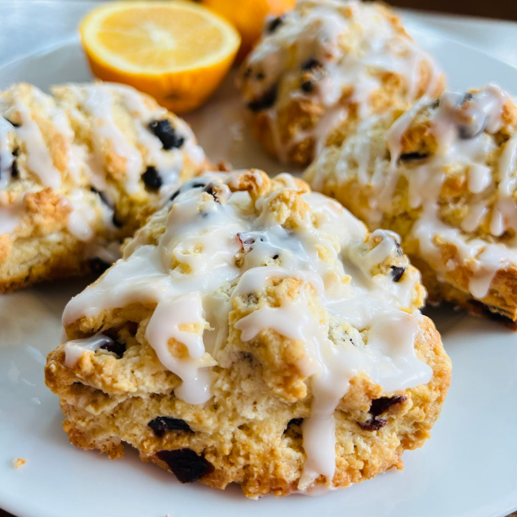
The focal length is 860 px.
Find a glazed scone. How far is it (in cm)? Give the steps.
Location: (253, 344)
Opposite edges: (67, 337), (442, 350)
Size in the image = sqrt((442 - 67)**2 + (350 - 337)**2) = 375 px
True size ~ 8.2 cm
Distance = focal length * true size / size in the image = 860 * 8.2 / 375 = 18.8 cm
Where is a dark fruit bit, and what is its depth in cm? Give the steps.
Location: (184, 464)
Opposite edges: (156, 453), (205, 472)
Size in the image = sqrt((205 - 156)**2 + (472 - 453)**2) = 53 px
True size ~ 1.1 cm
Distance = focal length * true size / size in the image = 860 * 1.1 / 53 = 17.8 cm
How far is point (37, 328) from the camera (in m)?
0.218
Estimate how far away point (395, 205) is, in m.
0.235
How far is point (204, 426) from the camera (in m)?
0.183
